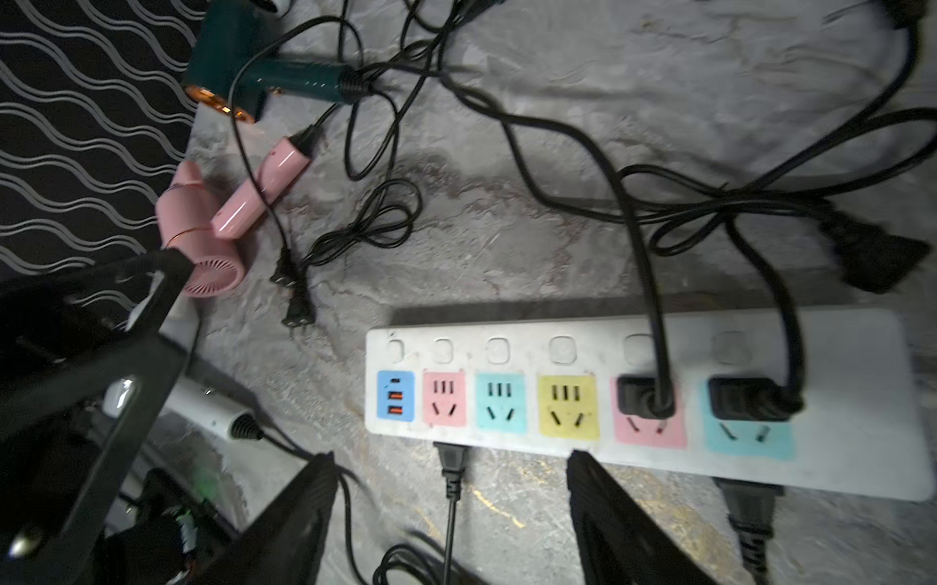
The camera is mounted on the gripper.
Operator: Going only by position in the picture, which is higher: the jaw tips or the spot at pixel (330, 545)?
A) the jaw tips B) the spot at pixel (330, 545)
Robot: A)
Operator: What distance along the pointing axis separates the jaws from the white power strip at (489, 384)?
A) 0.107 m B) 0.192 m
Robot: A)
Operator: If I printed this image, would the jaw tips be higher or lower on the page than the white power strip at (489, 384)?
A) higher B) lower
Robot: B)
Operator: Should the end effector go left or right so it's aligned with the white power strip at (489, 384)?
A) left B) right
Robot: B)
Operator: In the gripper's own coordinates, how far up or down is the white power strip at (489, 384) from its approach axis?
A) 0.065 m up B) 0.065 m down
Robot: B)
